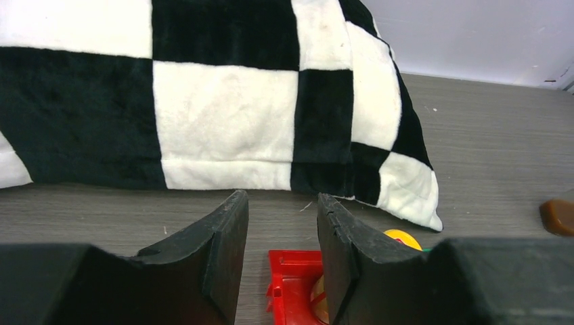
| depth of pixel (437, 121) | 56 centimetres |
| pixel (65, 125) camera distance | 29 centimetres |
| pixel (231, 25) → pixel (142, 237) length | 27 centimetres |
